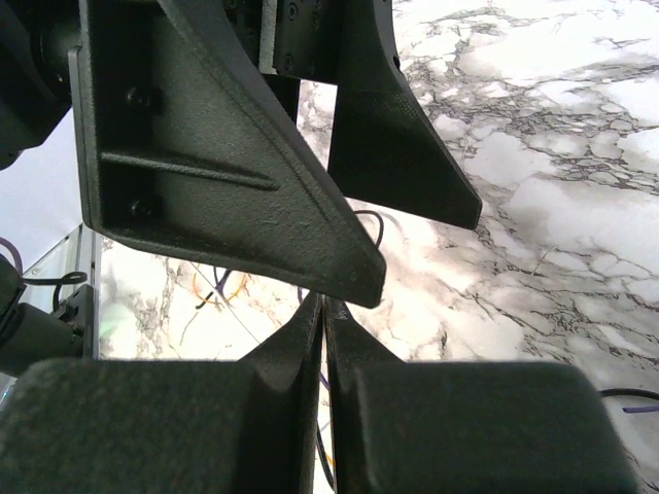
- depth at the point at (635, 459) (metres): 0.150
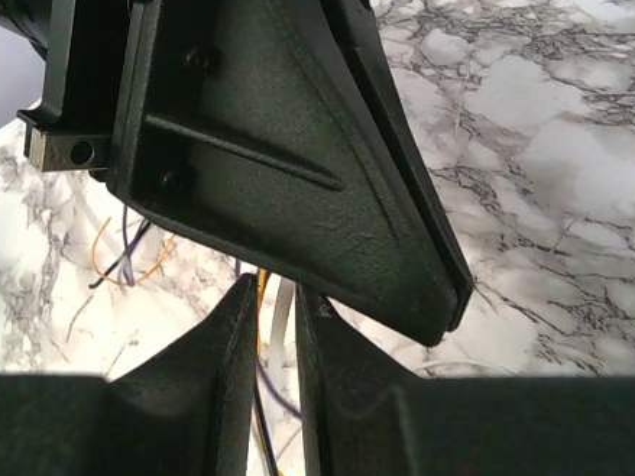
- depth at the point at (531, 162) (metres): 0.256
